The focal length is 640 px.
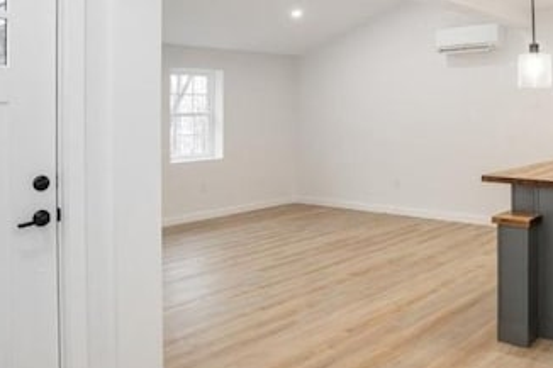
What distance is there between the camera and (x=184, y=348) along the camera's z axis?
3.80 metres

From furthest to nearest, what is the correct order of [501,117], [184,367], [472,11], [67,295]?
[501,117] > [472,11] > [184,367] > [67,295]

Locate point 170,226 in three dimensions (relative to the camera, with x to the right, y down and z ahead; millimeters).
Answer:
(-1284, 541, 8190)

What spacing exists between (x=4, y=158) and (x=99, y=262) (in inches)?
21.8

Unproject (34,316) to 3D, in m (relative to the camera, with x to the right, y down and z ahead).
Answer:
(-0.96, 0.54, 2.70)

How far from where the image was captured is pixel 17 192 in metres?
2.66

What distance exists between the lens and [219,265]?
19.5 feet

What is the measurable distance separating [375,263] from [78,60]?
369cm

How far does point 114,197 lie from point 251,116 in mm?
6469

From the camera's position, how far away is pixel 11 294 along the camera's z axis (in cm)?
264

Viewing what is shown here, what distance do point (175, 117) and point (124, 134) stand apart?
5.80 m

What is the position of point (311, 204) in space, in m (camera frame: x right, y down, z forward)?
(0.53, 0.31, 9.61)

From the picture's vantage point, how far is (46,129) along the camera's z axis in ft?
8.95

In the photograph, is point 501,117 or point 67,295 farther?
point 501,117

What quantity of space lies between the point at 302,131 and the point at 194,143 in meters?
1.73

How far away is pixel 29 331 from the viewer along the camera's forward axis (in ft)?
8.82

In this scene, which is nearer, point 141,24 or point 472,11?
point 141,24

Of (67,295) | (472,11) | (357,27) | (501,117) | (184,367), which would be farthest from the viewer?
(357,27)

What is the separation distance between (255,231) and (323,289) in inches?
108

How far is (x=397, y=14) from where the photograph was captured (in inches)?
331

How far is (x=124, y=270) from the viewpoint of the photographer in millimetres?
2894

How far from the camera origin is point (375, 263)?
5.82 metres

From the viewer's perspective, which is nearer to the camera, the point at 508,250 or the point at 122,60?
the point at 122,60
